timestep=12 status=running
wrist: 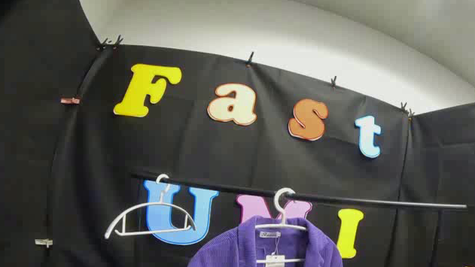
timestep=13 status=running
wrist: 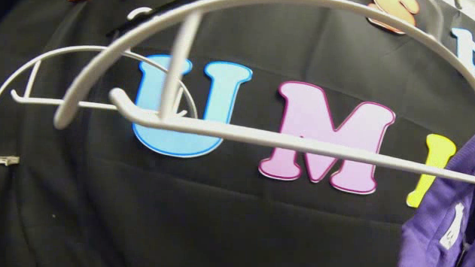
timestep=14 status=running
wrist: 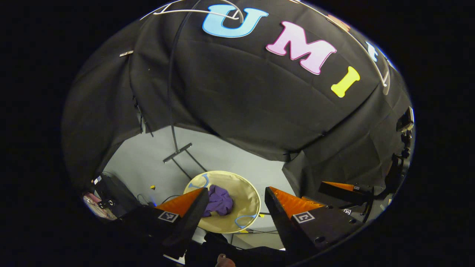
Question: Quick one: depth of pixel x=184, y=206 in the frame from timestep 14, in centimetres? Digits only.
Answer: 7.9

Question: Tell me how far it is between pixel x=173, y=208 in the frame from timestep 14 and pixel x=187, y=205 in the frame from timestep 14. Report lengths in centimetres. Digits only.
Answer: 1.3

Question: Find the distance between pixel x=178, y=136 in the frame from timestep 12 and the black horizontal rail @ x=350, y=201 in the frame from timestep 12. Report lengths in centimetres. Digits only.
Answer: 84.8

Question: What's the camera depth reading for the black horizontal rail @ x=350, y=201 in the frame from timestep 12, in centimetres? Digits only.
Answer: 42.6

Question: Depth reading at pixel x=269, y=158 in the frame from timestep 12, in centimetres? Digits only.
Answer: 110.2

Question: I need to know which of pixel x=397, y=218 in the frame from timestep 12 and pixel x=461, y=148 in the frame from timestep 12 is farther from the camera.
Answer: pixel x=397, y=218 in the frame from timestep 12

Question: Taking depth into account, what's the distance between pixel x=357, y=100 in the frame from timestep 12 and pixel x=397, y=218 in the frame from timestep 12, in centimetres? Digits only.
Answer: 83.6

